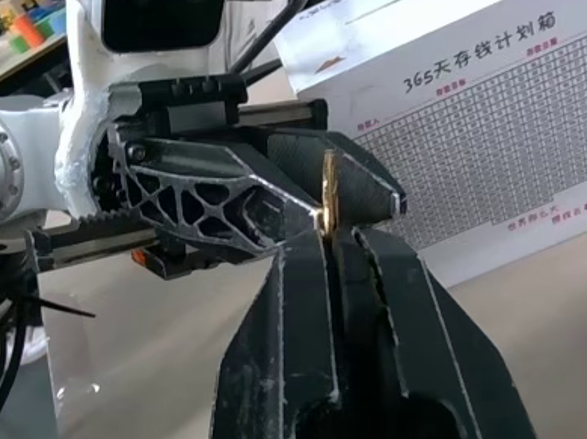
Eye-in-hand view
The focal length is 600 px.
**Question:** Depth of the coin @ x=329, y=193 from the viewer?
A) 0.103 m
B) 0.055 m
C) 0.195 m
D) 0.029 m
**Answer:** A) 0.103 m

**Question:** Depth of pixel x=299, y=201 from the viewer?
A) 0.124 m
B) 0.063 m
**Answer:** A) 0.124 m

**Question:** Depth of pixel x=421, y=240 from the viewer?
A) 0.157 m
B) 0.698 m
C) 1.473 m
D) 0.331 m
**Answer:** D) 0.331 m

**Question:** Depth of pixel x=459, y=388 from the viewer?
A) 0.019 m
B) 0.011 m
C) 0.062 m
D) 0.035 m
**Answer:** C) 0.062 m

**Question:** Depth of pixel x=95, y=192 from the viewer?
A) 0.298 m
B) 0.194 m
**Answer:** B) 0.194 m

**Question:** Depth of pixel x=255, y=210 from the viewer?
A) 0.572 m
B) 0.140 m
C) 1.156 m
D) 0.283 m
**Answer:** B) 0.140 m

